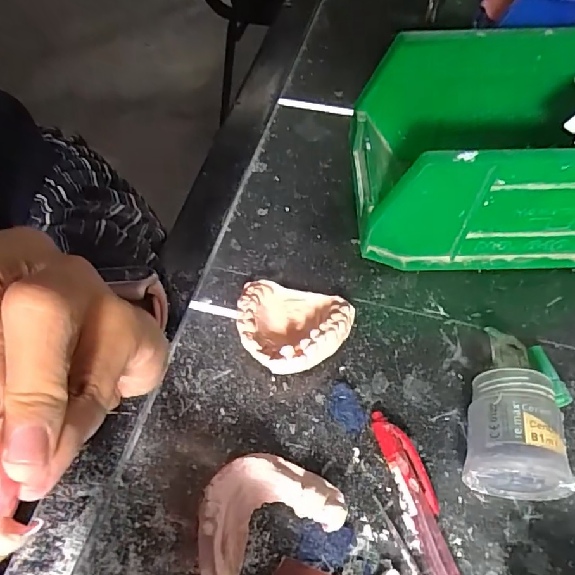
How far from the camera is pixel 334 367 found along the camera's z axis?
0.861 feet

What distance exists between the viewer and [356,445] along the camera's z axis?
0.782ft

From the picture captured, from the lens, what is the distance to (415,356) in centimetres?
26.4

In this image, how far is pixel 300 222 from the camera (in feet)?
1.043

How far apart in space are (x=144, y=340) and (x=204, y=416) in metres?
0.097

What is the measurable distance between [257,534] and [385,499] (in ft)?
0.211

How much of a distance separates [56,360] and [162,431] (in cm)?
13.6

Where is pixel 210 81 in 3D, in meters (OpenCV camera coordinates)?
(-0.275, -0.730, 1.758)

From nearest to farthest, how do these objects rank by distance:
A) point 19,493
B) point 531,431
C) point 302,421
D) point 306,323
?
point 19,493 < point 531,431 < point 302,421 < point 306,323

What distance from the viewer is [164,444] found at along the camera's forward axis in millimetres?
241

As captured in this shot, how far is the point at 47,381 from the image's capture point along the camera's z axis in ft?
0.396

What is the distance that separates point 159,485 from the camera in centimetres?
22.9

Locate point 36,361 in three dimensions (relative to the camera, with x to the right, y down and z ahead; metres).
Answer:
(-0.064, 0.019, 0.119)

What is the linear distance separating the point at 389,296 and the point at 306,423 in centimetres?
9.3

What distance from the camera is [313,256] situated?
0.304 metres

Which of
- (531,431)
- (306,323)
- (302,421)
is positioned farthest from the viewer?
(306,323)

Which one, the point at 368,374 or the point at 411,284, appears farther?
the point at 411,284

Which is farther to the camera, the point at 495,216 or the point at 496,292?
the point at 496,292

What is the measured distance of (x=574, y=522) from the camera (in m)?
0.216

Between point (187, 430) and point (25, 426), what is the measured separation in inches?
5.37

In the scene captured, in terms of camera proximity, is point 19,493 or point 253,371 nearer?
point 19,493

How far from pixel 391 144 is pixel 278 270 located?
115 millimetres

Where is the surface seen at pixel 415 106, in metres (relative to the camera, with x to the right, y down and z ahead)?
(0.078, -0.110, 0.301)
